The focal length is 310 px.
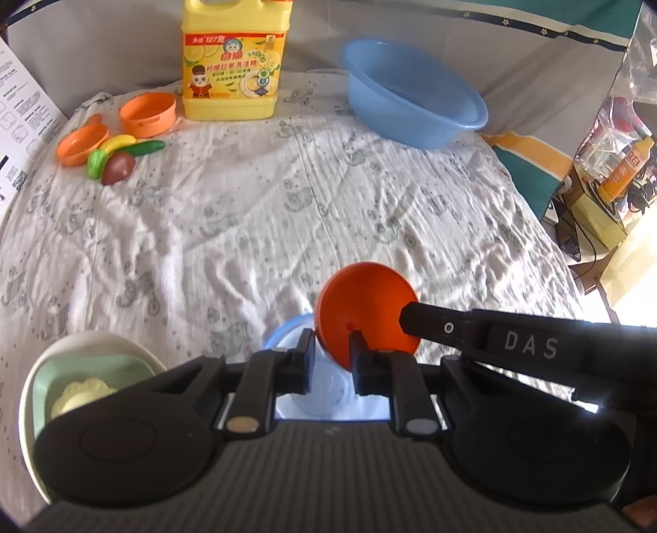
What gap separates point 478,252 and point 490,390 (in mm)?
332

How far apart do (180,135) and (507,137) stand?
676mm

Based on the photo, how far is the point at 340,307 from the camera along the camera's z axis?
0.547ft

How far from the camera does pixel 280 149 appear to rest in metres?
0.396

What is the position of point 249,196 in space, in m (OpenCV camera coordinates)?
(-0.095, -0.079, 0.343)

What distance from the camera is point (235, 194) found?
0.340m

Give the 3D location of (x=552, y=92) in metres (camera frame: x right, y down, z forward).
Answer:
(0.507, -0.394, 0.481)

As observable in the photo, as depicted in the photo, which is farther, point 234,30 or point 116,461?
point 234,30

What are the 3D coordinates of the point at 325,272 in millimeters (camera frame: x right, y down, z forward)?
(-6, 9, 309)

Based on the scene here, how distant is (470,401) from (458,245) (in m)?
0.335

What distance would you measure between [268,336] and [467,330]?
193mm

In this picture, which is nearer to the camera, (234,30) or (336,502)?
(336,502)

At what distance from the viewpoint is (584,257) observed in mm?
536

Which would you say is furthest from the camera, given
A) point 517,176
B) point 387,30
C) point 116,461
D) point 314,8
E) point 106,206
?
point 517,176

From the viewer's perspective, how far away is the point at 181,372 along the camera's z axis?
81 mm

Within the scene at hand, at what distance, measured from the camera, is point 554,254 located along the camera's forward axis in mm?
423

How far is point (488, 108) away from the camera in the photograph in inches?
23.04

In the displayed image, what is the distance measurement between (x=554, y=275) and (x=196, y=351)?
49.4 cm

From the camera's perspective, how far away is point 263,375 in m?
0.084

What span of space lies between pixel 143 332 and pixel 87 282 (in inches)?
3.64

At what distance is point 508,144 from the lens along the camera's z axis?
58.4cm

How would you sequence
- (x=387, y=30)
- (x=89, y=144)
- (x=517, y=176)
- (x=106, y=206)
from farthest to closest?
(x=517, y=176) → (x=387, y=30) → (x=89, y=144) → (x=106, y=206)

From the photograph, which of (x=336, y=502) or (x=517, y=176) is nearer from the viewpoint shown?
(x=336, y=502)
